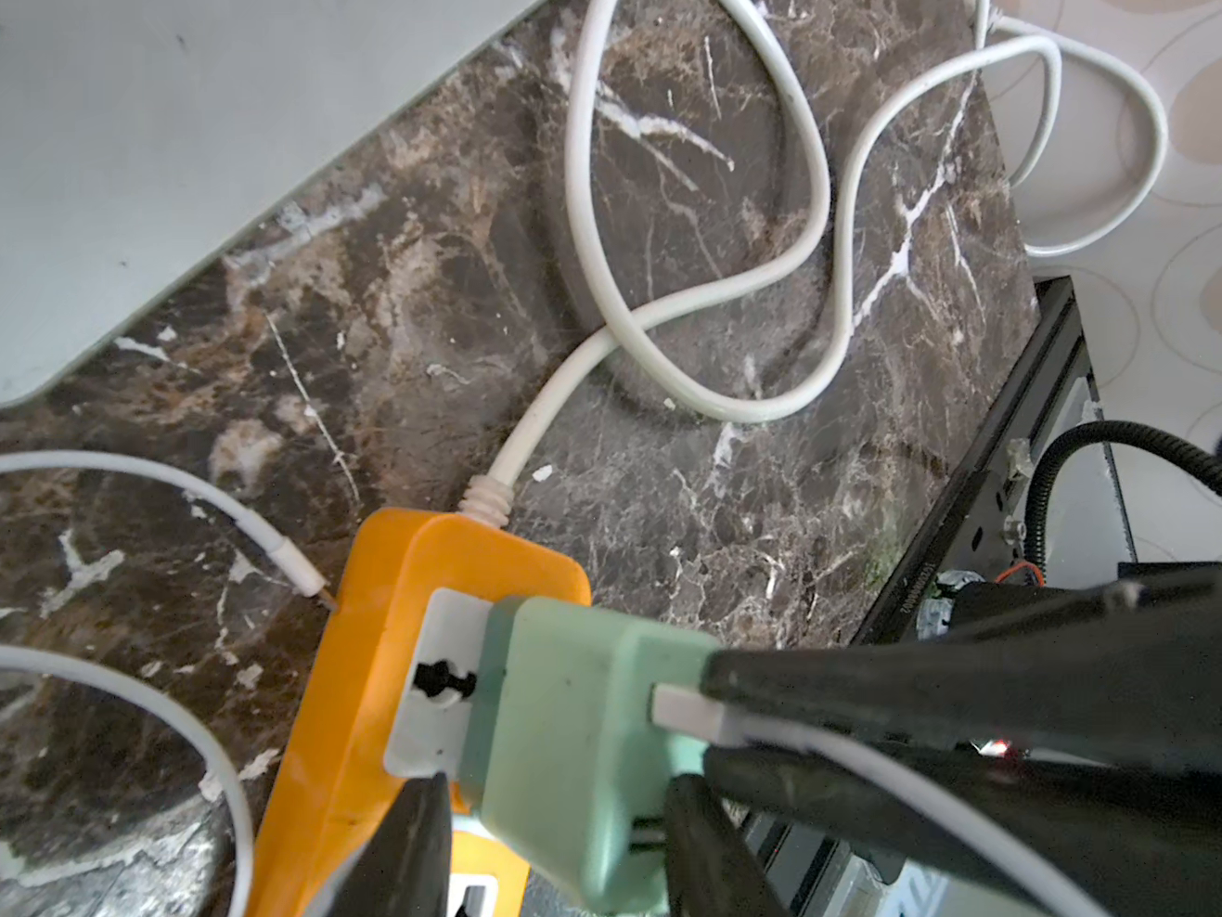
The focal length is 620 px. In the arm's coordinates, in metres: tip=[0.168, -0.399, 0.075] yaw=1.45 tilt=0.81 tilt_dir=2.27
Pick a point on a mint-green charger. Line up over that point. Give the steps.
Mint-green charger: pixel (574, 748)
Going straight down, the gripper lands at: (549, 809)
Offset right in the image ≈ 0.005 m
Offset up in the image ≈ 0.008 m
Image right, in the arm's axes = (cos(yaw), sin(yaw)) = (cos(1.45), sin(1.45)) = (0.121, 0.993)
Image up, in the arm's axes = (-sin(yaw), cos(yaw)) = (-0.993, 0.121)
Move = offset right · image right + offset up · image up = 0.005 · (0.121, 0.993) + 0.008 · (-0.993, 0.121) = (-0.007, 0.006) m
Target = tip + move = (0.168, -0.399) + (-0.007, 0.006) = (0.161, -0.393) m
Length of the move = √((-0.007)² + 0.006²) = 0.009 m
Lined up before the move (within 0.02 m)? 0.009 < 0.02, so yes
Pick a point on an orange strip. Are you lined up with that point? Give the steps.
Orange strip: pixel (363, 672)
Going straight down, the gripper lands at: (549, 809)
Offset right in the image ≈ -0.016 m
Offset up in the image ≈ 0.015 m
Image right, in the arm's axes = (cos(yaw), sin(yaw)) = (cos(1.45), sin(1.45)) = (0.121, 0.993)
Image up, in the arm's axes = (-sin(yaw), cos(yaw)) = (-0.993, 0.121)
Move = offset right · image right + offset up · image up = -0.016 · (0.121, 0.993) + 0.015 · (-0.993, 0.121) = (-0.017, -0.014) m
Target = tip + move = (0.168, -0.399) + (-0.017, -0.014) = (0.151, -0.413) m
Length of the move = √((-0.017)² + (-0.014)²) = 0.022 m
Lined up (within 0.02 m)? 0.022 ≥ 0.02, so no
